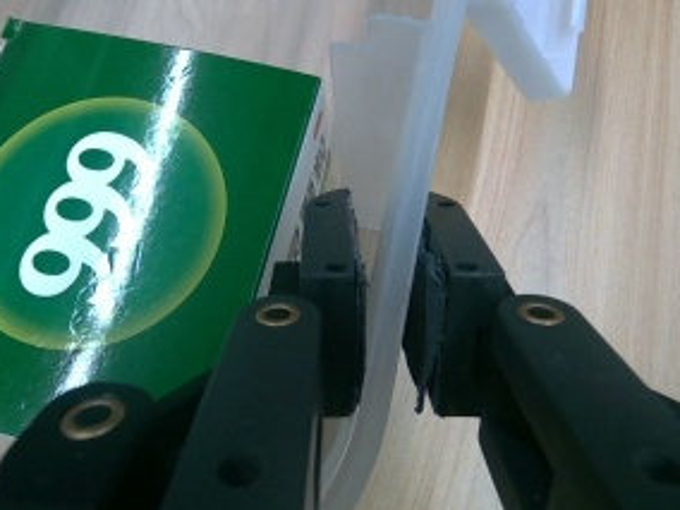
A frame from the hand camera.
1. Judging from the image, how far is the green carton at (77, 219) from the spot at (108, 413)? Report lengths in cm.
approximately 5.0cm
2. Estimate the depth separation of the green carton at (77, 219) relative to the spot at (250, 338). Report lengths in cm.
approximately 2.9cm
3. how far away is the spot at (108, 413) from the camera in this shot
Report lengths in cm.
approximately 6.1cm
4. Checking: how far is the spot at (116, 132) from my camera right now? Report lengths in cm.
approximately 10.0cm
5. How far off is the spot at (391, 286) from whoever took this picture? Report lengths in cm.
approximately 8.9cm
6. Let me know whether the spot at (144, 130) is farther from the camera than 5cm.
yes
7. How far does the spot at (156, 257) lie from the point of view of this shot? Report lengths in cm.
approximately 10.1cm
